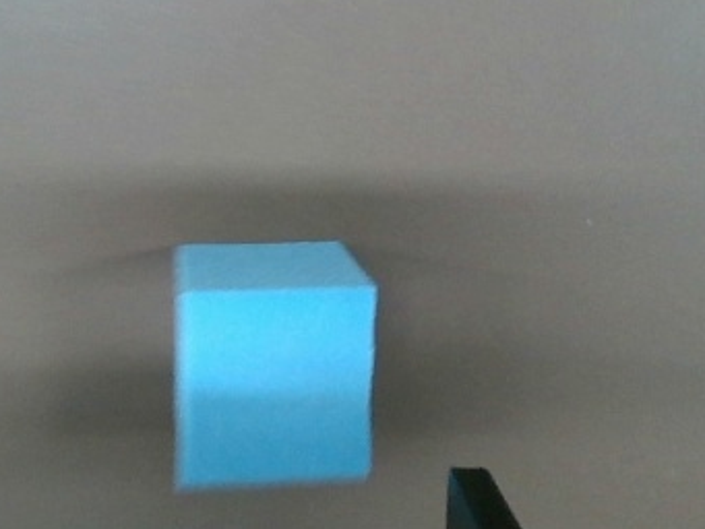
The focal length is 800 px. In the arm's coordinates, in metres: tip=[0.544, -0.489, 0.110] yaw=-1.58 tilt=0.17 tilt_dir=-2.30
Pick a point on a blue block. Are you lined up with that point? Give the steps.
Blue block: at (273, 319)
Spot straight below the gripper: (205, 406)
Gap right in the picture: about 0.017 m
Gap up in the picture: about 0.021 m
Picture right, in the arm's axes = (cos(yaw), sin(yaw)) = (cos(-1.58), sin(-1.58)) = (-0.009, -1.000)
Picture up, in the arm's axes = (-sin(yaw), cos(yaw)) = (1.000, -0.009)
Move = gap right * picture right + gap up * picture up = 0.017 * (-0.009, -1.000) + 0.021 * (1.000, -0.009) = (0.021, -0.017) m
Target = tip + move = (0.544, -0.489) + (0.021, -0.017) = (0.565, -0.506) m
Distance to move = sqrt(0.021^2 + (-0.017)^2) = 0.027 m
Lined up (within 0.02 m)? 0.027 >= 0.02, so no
